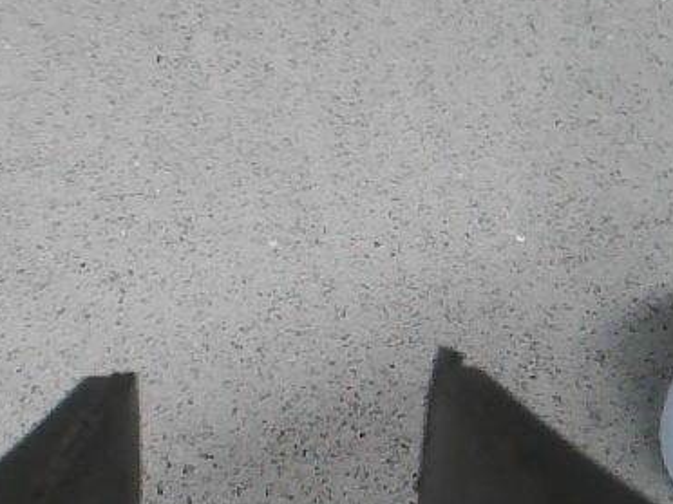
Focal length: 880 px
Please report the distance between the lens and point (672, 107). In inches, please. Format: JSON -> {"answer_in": 16.8}
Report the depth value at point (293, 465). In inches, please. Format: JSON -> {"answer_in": 14.9}
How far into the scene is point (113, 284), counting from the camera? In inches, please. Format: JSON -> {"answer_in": 16.4}
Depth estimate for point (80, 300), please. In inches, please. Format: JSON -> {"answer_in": 16.3}
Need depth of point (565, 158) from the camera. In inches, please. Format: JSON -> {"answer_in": 16.6}
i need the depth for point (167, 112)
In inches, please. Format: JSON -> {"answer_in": 17.8}
